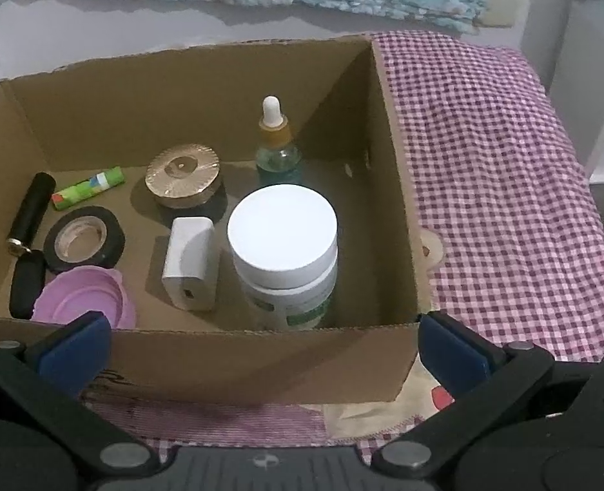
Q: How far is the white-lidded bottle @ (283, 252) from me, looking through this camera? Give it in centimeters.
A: That's 21.2 cm.
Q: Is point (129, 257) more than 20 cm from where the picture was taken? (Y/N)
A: Y
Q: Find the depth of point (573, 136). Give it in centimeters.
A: Looks like 90.4 cm.
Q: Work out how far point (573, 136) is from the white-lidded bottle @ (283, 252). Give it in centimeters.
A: Somewhere around 94.5 cm.
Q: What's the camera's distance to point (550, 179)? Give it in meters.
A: Maybe 0.345 m.
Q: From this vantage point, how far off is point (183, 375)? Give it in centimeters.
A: About 21.8 cm from the camera.
